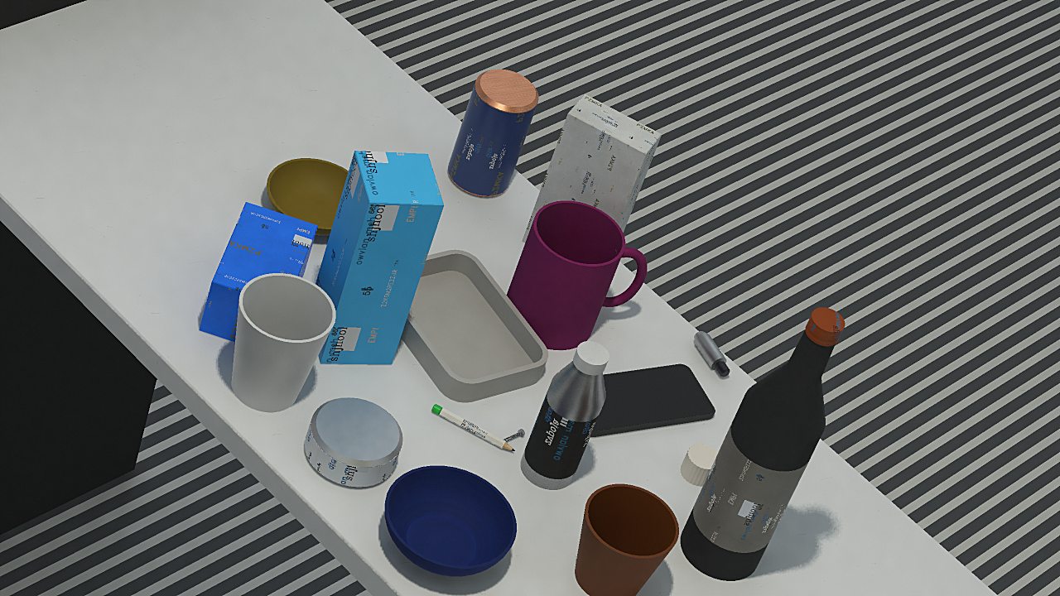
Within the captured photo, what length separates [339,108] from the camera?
2.813m

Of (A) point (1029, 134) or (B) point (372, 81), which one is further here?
(A) point (1029, 134)

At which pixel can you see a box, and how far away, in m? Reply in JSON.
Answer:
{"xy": [254, 257], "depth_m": 2.517}

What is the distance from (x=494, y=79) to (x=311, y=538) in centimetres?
103.4

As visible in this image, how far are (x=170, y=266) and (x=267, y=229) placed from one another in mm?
103

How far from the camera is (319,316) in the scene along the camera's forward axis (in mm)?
2457

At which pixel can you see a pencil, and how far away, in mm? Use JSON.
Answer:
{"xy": [471, 427], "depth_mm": 2515}

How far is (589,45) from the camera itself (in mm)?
4516

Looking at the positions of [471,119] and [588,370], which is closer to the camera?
[588,370]

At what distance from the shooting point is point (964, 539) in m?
3.894

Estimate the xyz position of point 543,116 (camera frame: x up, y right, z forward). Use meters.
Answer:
(0.292, 0.022, 4.346)

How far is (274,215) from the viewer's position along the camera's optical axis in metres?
2.567

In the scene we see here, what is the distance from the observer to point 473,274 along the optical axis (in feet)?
8.735

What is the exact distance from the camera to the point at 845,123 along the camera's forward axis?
455.0cm

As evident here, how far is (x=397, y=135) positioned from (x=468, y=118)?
0.113 metres

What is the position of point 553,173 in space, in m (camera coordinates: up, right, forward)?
(0.123, 0.023, 2.672)

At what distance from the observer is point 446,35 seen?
174.52 inches

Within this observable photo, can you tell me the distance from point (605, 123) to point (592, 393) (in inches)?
12.94

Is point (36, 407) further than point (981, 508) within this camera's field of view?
No
